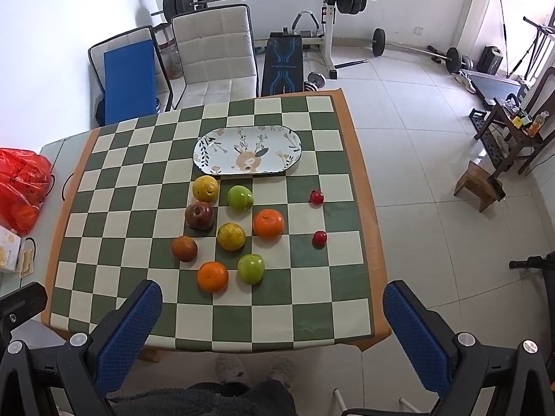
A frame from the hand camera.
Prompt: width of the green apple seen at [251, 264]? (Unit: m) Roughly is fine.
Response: 0.05 metres wide.

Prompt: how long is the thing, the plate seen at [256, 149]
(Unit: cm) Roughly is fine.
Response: 27 centimetres or so.

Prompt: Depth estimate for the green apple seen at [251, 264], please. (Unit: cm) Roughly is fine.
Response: 49 centimetres from the camera.

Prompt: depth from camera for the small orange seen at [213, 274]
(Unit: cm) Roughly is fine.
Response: Depth: 48 centimetres.

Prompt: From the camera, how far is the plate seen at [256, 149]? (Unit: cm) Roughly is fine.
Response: 66 centimetres or so.

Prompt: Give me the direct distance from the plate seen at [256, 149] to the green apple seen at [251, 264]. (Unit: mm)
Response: Best guess: 306 millimetres.

